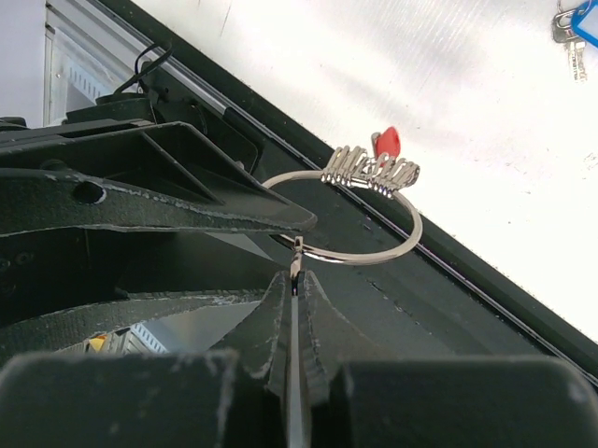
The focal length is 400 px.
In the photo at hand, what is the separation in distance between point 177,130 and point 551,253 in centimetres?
30.6

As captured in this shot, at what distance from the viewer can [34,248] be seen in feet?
0.495

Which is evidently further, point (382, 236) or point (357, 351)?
point (382, 236)

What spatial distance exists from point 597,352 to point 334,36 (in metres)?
0.356

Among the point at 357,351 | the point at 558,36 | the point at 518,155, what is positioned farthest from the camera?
the point at 518,155

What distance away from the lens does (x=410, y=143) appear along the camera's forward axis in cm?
35.9

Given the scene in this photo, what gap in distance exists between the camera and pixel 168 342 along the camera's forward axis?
2.284 ft

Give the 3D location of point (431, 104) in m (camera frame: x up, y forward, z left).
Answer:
(0.101, 0.339, -0.111)

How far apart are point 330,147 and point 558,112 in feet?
0.636

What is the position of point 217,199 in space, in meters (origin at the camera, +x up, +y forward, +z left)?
(0.010, 0.161, 0.032)

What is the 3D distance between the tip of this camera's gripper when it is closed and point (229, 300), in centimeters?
3.5

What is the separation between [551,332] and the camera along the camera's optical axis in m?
0.351

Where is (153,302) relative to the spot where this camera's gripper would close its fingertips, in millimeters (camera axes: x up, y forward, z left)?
(-13, 12, 57)

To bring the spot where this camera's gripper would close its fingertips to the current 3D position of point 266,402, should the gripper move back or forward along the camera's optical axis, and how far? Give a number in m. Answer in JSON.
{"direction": "back", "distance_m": 0.101}

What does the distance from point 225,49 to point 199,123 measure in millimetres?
90

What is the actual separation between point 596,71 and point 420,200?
0.517 feet

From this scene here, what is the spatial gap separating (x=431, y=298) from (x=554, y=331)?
0.107 m

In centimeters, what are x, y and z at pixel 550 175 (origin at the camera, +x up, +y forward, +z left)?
(3.8, 30.9, -19.4)

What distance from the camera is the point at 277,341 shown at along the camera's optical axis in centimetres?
8.2

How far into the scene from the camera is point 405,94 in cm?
34.8

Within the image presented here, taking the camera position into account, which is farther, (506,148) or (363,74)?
(363,74)

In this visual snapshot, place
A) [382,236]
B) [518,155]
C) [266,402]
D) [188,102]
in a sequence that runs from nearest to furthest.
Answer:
[266,402] → [518,155] → [382,236] → [188,102]

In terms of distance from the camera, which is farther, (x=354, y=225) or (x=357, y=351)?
(x=354, y=225)

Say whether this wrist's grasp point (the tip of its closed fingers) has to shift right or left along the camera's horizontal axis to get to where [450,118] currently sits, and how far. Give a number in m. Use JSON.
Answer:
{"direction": "right", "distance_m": 0.127}

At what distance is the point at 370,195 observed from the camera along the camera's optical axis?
40.4 centimetres

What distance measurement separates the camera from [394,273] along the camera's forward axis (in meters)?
0.413

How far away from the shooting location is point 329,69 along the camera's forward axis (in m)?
0.377
